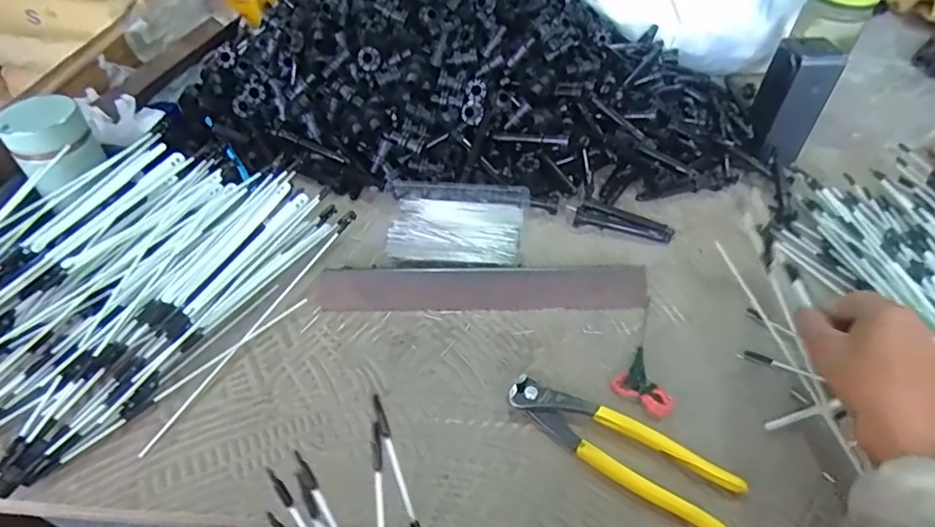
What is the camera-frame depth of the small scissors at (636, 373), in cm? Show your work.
Opposite edges: (645, 307), (672, 411)
Physical span across the view ≈ 8.6 cm
Apparent span = sqrt((672 - 645)^2 + (411 - 307)^2) = 107 px
Focal length ≈ 540 px
Distance = focal length * physical span / apparent span = 540 * 8.6 / 107 = 43.4 cm
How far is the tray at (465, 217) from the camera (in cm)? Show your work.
Opposite edges: (391, 221), (522, 227)
Physical span across the view ≈ 12.9 cm
Apparent span = sqrt((522 - 391)^2 + (227 - 221)^2) = 131 px
Distance = focal length * physical span / apparent span = 540 * 12.9 / 131 = 53.2 cm
